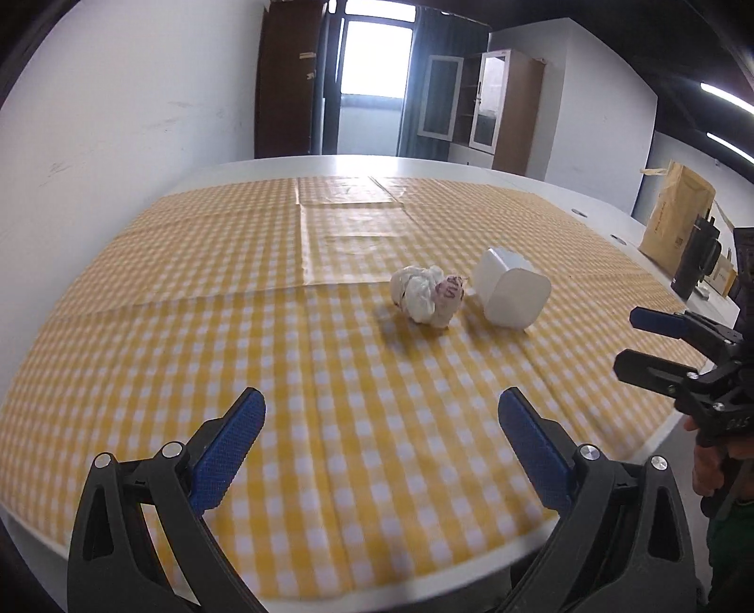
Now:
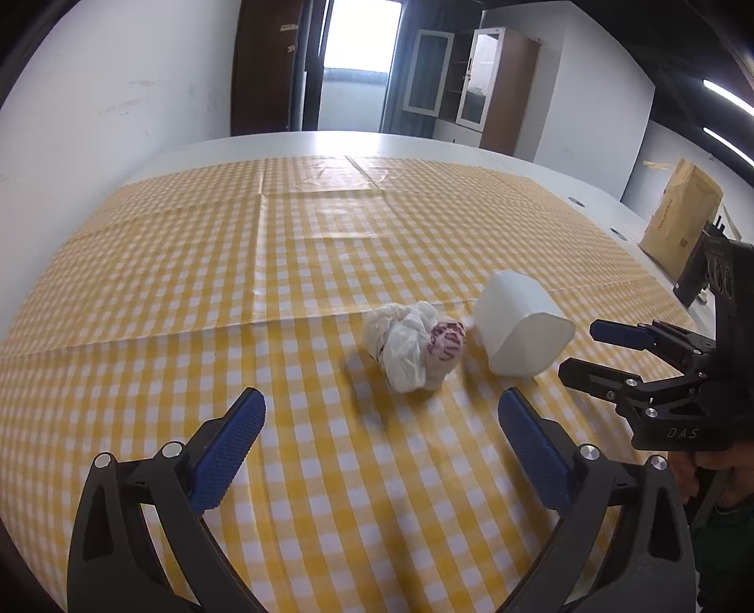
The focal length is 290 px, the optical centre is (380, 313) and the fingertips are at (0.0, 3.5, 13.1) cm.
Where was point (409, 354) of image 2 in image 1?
[423, 292]
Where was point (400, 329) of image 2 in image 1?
[416, 278]
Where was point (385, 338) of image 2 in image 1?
[405, 286]
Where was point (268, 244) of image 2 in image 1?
[311, 239]
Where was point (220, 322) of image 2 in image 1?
[277, 286]
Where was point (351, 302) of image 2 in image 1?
[380, 276]
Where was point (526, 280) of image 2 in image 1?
[515, 256]
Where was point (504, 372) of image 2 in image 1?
[497, 321]
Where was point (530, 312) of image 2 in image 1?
[511, 268]
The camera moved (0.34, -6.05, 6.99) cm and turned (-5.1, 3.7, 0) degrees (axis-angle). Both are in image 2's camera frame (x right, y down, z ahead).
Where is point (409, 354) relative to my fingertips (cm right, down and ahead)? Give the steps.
In image 1: (423, 292)
Lens distortion: small
With the camera's turn undone = (423, 292) rotated by (5.1, -3.7, 0) degrees = (404, 266)
Disparity in y = 266 − 354 = -88 px
Pixels from centre = 266 − 313 = -47 px
Depth = (focal length × move down − pixels from centre × move ahead) / disparity = (290 × (-6.05) − (-47) × 6.99) / (-88) = (-1754.5 − (-328.53)) / (-88) = -1425.97 / (-88) = 16.2 cm
Right of the camera = (x − centre x) × depth / focal length = (409 − 380) × 16.2 / 290 = 1.6 cm
Down from the camera = (y − centre y) × depth / focal length = (354 − 313) × 16.2 / 290 = 2.3 cm
From the fingertips = (right, down, depth) − fingertips = (1.6, 2.3, 16.2) − (0.0, 3.5, 13.1) = (1.6, -1.2, 3.1) cm
Between the fingers? no
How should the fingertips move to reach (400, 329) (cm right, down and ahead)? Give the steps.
In image 1: (416, 278)
Lens distortion: small
With the camera's turn undone = (416, 278) rotated by (5.1, -3.7, 0) degrees = (397, 252)
Disparity in y = 252 − 329 = -77 px
Pixels from centre = 252 − 313 = -61 px
Depth = (focal length × move down − pixels from centre × move ahead) / disparity = (290 × (-6.05) − (-61) × 6.99) / (-77) = (-1754.5 − (-426.39)) / (-77) = -1328.11 / (-77) = 17.2 cm
Right of the camera = (x − centre x) × depth / focal length = (400 − 380) × 17.2 / 290 = 1.2 cm
Down from the camera = (y − centre y) × depth / focal length = (329 − 313) × 17.2 / 290 = 0.9 cm
From the fingertips = (right, down, depth) − fingertips = (1.2, 0.9, 17.2) − (0.0, 3.5, 13.1) = (1.2, -2.6, 4.1) cm
Between the fingers? no
